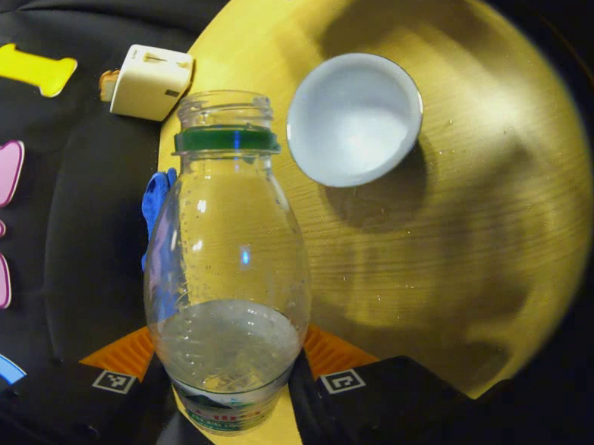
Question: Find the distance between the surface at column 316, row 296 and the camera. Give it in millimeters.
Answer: Around 188 millimeters.

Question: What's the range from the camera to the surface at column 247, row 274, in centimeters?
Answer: 7.5 centimeters.

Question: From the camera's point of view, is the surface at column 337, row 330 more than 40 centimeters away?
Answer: No

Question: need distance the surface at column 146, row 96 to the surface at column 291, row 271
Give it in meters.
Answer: Somewhere around 0.509 meters.

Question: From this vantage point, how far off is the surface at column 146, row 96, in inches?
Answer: I'd say 14.2 inches.

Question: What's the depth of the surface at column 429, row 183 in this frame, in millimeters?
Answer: It's about 133 millimeters away.

